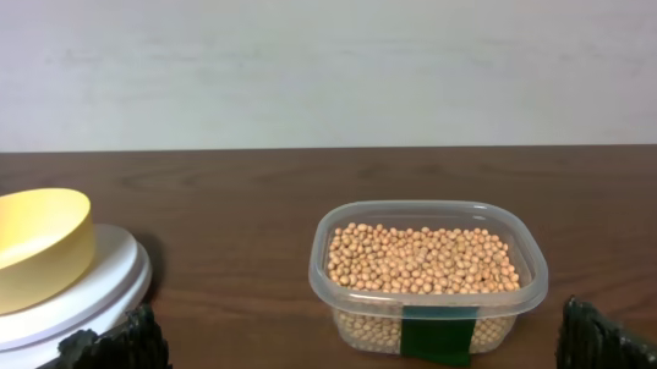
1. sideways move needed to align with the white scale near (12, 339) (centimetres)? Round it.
Around 23 centimetres to the left.
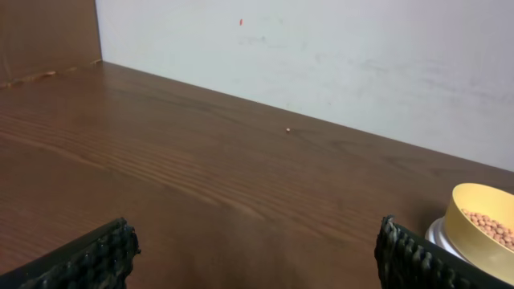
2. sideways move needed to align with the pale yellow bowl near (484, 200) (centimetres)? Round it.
Around 27 centimetres to the right.
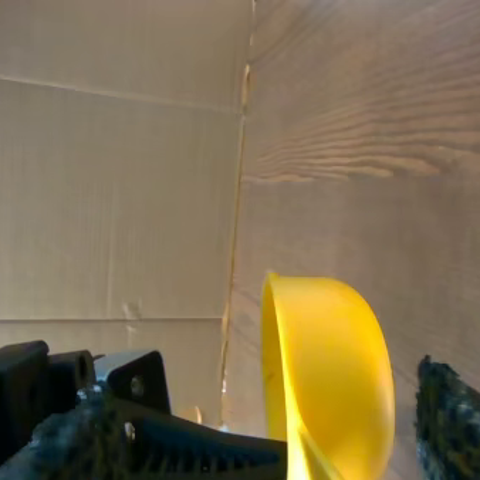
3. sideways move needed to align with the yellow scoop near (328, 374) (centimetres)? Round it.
Around 2 centimetres to the right.
